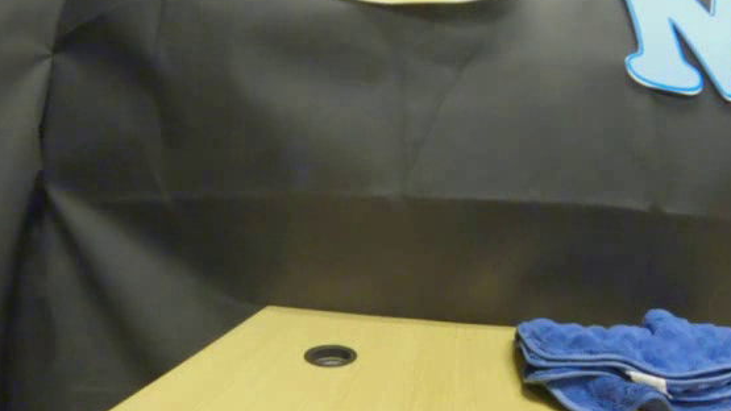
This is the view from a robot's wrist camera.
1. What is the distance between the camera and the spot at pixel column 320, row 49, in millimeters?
534 mm
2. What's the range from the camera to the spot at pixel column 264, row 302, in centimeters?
60.4 cm
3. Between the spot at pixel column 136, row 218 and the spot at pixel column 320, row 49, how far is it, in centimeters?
39.4 cm
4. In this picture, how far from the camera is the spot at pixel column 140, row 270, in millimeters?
592 mm
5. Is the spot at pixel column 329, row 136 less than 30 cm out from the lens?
no
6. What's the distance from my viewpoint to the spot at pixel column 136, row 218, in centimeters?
59.0 cm
